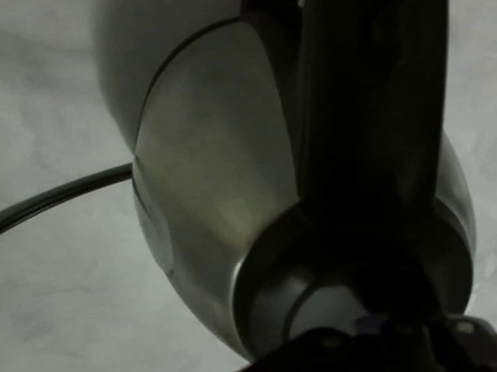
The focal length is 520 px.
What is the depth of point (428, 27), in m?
0.138
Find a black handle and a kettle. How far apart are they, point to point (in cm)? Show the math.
Black handle: pixel (374, 34), depth ≈ 13.6 cm
Kettle: pixel (305, 207), depth ≈ 15.6 cm
Difference in the image plane ≈ 4.7 cm
Depth difference = 15.6 - 13.6 = 2.0 cm
Distance = √(difference in the image plane² + depth difference²) = √(4.7² + 2.0²) = 5.1 cm
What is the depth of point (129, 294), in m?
0.398
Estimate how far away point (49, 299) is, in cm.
38.4
